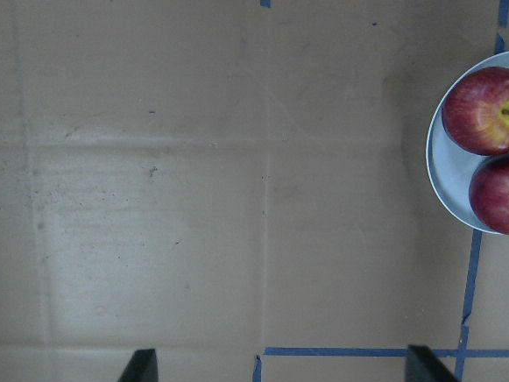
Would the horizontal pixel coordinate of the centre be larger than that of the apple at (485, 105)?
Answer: no
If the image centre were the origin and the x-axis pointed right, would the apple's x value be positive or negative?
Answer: positive
